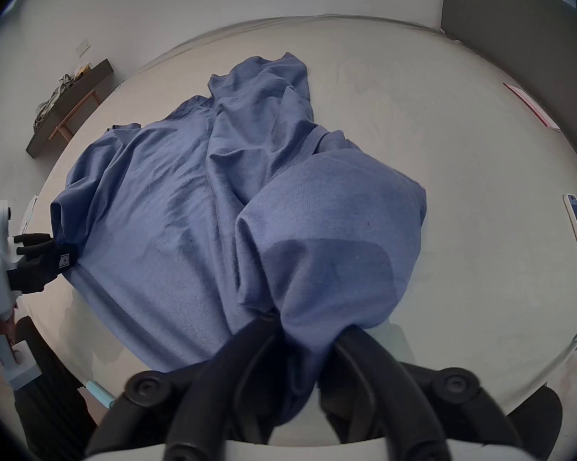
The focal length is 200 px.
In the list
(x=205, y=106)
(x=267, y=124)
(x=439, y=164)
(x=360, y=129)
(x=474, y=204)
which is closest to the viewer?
(x=474, y=204)

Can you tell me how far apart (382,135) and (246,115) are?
16.1 centimetres

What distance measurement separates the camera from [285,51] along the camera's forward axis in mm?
354

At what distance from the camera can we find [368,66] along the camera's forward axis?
27.2 centimetres

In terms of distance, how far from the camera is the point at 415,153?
17.1cm

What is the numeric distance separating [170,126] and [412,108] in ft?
1.17

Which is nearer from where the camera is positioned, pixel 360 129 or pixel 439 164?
pixel 439 164

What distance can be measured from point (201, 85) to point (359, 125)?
33.8 centimetres

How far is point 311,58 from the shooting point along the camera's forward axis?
310 millimetres

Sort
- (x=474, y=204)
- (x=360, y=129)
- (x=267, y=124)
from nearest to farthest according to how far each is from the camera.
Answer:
(x=474, y=204), (x=360, y=129), (x=267, y=124)

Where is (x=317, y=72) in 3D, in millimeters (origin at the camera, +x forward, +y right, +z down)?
(272, 45, -268)

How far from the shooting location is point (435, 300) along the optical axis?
13.1 centimetres

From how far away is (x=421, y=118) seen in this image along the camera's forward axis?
0.638 ft

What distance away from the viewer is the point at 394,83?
0.24 meters

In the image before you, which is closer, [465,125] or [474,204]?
[474,204]

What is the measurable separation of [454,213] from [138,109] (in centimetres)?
63.7

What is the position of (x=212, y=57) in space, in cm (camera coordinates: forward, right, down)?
(43.3, -23.9, -51.1)

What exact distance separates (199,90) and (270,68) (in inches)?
6.23

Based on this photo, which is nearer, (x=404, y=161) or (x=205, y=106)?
(x=404, y=161)

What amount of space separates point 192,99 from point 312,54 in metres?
0.27

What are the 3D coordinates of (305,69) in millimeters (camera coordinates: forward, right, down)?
(275, 25, -276)

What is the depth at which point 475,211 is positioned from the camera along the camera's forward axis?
0.456ft

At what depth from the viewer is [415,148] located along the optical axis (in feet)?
0.57
